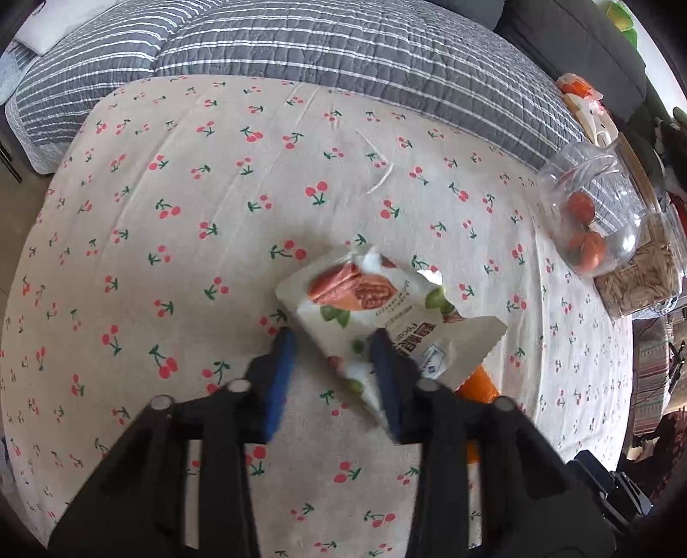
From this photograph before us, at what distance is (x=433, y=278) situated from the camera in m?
0.148

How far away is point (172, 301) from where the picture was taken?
4.61 inches

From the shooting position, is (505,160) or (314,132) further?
(505,160)

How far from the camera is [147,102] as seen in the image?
6.17 inches

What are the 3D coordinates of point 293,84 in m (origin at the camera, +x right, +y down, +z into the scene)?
(-0.033, -0.159, 0.184)

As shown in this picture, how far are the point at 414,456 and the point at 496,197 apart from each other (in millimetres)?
197

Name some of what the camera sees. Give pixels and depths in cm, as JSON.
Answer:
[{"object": "snack wrapper", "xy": [378, 318], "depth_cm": 12.5}, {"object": "cherry-print bench", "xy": [180, 223], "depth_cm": 13.1}]

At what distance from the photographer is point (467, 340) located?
0.362 ft

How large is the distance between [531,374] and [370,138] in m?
0.205

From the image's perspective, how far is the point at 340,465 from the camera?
0.346 feet

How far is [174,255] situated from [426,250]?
145 mm

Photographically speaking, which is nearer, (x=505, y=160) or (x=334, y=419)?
(x=334, y=419)

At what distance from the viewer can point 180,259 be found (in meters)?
0.125

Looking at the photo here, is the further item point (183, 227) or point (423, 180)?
point (423, 180)

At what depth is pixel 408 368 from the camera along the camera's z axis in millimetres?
90

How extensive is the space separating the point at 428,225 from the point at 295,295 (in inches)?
3.81

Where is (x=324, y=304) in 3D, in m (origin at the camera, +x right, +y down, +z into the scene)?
(-0.004, 0.016, 0.122)

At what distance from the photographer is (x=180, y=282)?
0.121m
